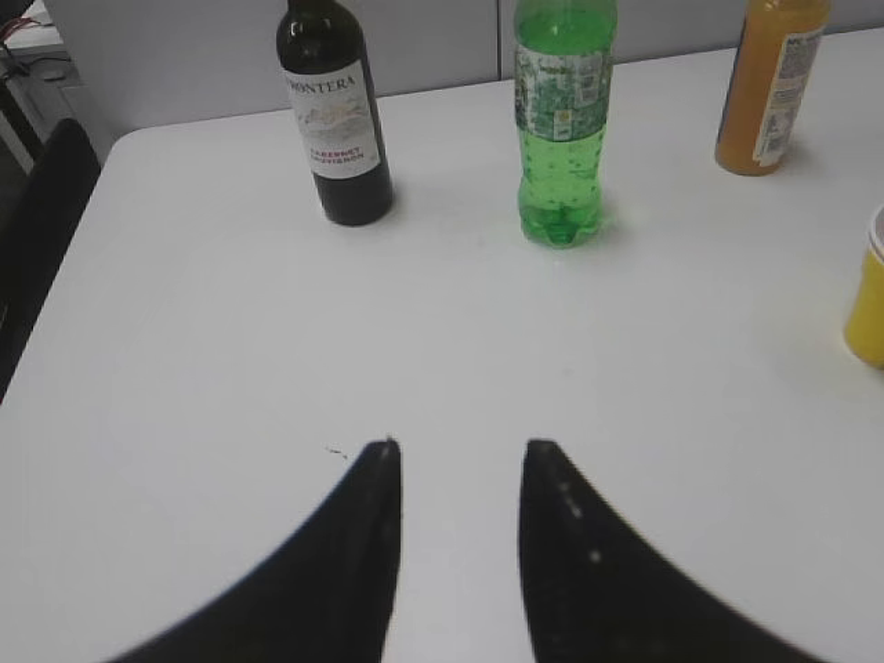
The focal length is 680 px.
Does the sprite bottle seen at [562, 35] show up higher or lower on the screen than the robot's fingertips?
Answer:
higher
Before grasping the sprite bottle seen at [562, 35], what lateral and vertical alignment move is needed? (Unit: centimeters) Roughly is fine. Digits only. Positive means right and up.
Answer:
+6, +8
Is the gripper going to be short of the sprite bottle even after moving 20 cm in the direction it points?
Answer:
yes
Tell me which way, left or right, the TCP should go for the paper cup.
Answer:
right
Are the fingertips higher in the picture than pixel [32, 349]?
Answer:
no
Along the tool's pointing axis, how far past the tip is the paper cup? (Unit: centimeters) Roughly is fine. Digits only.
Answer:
29
